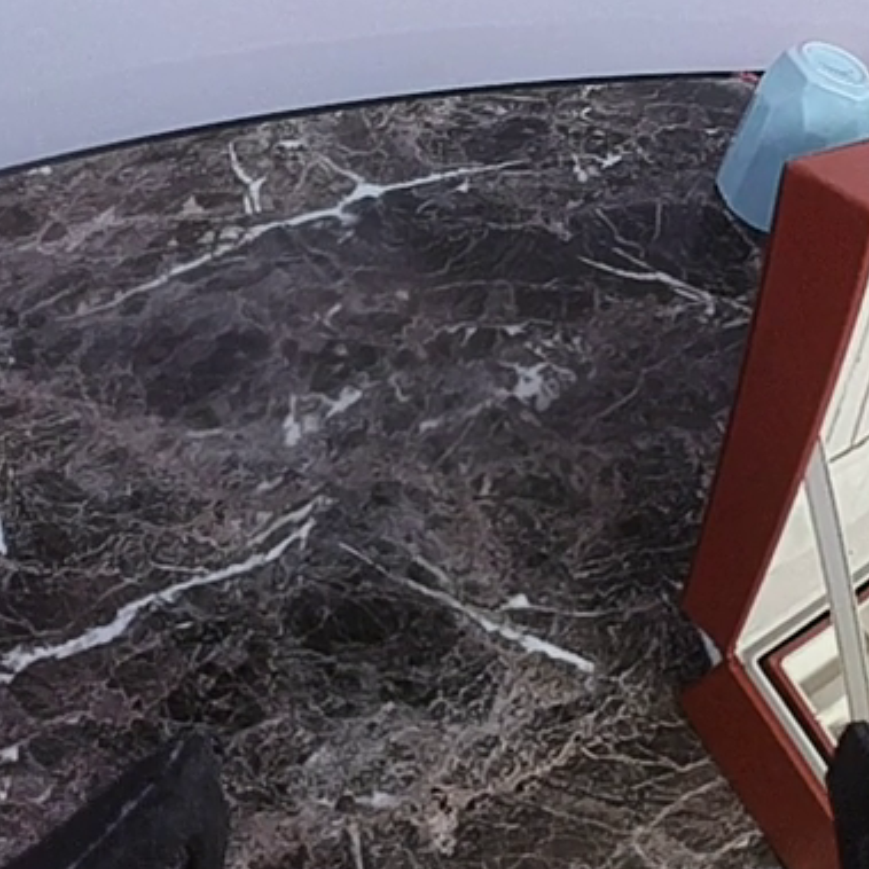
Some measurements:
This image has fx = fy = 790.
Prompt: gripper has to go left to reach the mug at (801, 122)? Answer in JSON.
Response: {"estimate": false}

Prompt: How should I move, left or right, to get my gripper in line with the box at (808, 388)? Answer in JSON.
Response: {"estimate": "right"}

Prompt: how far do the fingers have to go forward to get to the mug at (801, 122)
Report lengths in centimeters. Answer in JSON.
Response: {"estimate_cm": 38.0}

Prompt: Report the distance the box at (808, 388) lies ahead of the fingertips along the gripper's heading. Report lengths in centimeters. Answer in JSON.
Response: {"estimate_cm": 10.1}

